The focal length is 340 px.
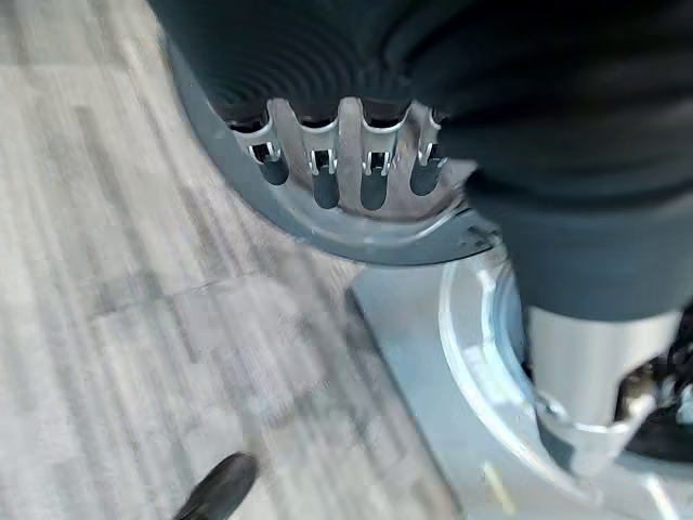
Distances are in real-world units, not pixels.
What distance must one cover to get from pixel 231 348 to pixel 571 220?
629mm

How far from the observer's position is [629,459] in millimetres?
402

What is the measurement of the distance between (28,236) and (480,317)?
724mm

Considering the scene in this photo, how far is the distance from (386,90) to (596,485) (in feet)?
1.855

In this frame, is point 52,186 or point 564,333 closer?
point 564,333

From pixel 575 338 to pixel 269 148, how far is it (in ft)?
0.411

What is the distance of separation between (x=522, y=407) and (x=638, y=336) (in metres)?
0.488

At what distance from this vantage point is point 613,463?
41.5 centimetres

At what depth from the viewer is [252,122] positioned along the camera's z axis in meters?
0.109

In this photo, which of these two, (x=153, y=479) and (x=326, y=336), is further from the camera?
(x=326, y=336)

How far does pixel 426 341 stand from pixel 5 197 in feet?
2.419

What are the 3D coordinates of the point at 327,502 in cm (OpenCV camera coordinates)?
(-4.4, 38.1, 58.4)

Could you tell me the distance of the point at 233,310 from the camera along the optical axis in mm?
646

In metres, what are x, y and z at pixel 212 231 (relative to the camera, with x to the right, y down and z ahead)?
(-0.289, -0.102, 0.698)

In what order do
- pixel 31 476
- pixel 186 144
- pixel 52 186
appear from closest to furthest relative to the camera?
pixel 31 476 → pixel 52 186 → pixel 186 144

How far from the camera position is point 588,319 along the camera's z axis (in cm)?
7.1

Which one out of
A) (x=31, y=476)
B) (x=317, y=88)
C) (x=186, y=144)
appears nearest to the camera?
(x=317, y=88)

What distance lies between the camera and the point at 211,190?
29.14 inches

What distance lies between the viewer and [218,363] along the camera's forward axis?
59.4cm

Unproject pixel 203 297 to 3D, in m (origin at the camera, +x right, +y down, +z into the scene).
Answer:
(-0.279, 0.031, 0.631)

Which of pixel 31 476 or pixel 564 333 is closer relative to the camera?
pixel 564 333

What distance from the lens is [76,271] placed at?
55.4cm

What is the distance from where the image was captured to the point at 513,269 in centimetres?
7.5
